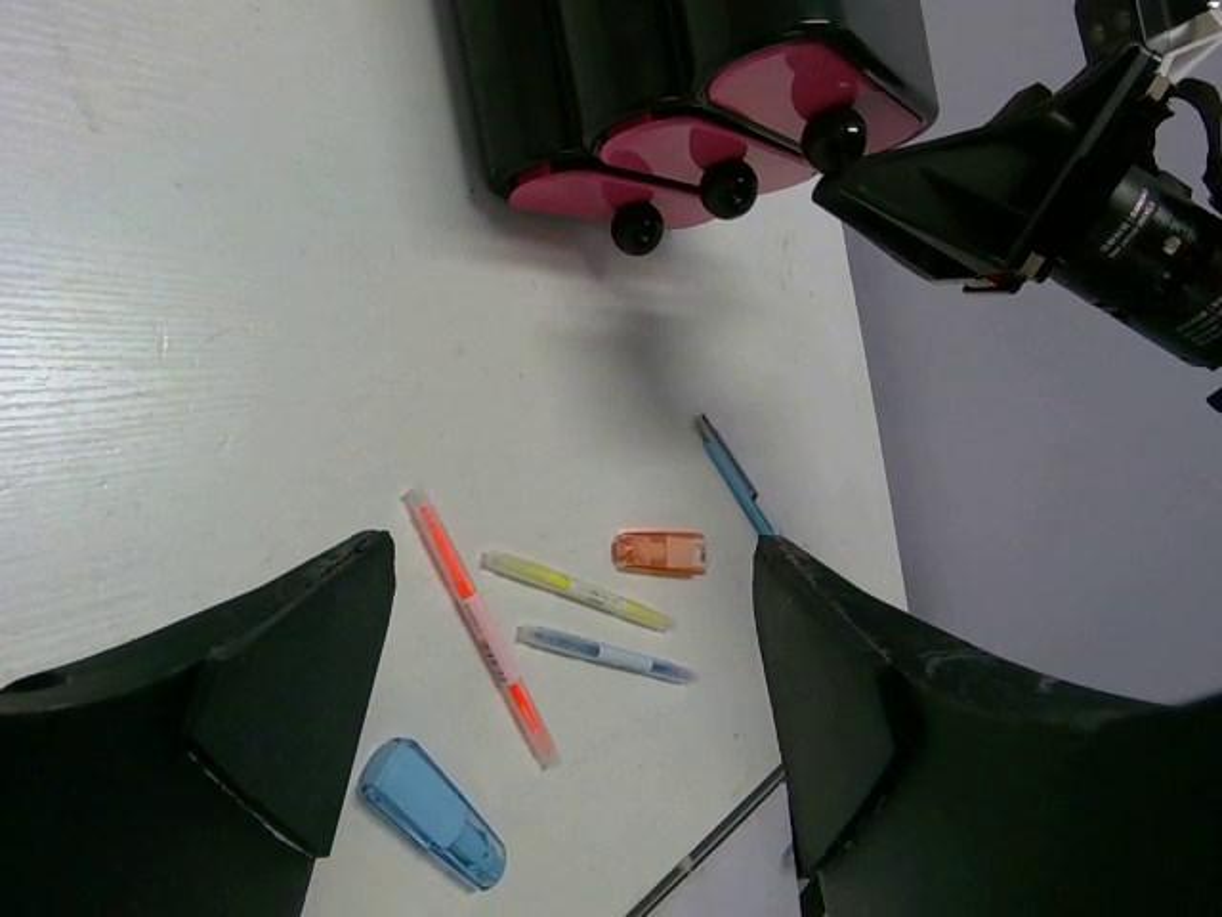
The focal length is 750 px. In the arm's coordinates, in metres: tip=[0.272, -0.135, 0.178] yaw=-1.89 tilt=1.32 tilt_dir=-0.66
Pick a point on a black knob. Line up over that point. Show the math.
Black knob: pixel (732, 182)
Where the gripper would land: (193, 597)
Error right in the picture ≈ 0.187 m
Error up in the picture ≈ 0.218 m
Picture right, in the arm's axes = (cos(yaw), sin(yaw)) = (cos(-1.89), sin(-1.89)) = (-0.314, -0.949)
Picture up, in the arm's axes = (-sin(yaw), cos(yaw)) = (0.949, -0.314)
Move = error right × picture right + error up × picture up = 0.187 × (-0.314, -0.949) + 0.218 × (0.949, -0.314) = (0.148, -0.246) m
Target = tip + move = (0.272, -0.135) + (0.148, -0.246) = (0.420, -0.381) m
Length of the move = √(0.148² + (-0.246)²) = 0.287 m
Lined up already (within 0.02 m)? 0.287 ≥ 0.02, so no
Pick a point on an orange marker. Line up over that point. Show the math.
Orange marker: pixel (447, 562)
Where the gripper would land: (193, 597)
Error right in the picture ≈ 0.102 m
Error up in the picture ≈ 0.023 m
Picture right, in the arm's axes = (cos(yaw), sin(yaw)) = (cos(-1.89), sin(-1.89)) = (-0.314, -0.949)
Picture up, in the arm's axes = (-sin(yaw), cos(yaw)) = (0.949, -0.314)
Move = error right × picture right + error up × picture up = 0.102 × (-0.314, -0.949) + 0.023 × (0.949, -0.314) = (-0.010, -0.104) m
Target = tip + move = (0.272, -0.135) + (-0.010, -0.104) = (0.262, -0.239) m
Length of the move = √((-0.010)² + (-0.104)²) = 0.104 m
Lined up already (within 0.02 m)? 0.104 ≥ 0.02, so no
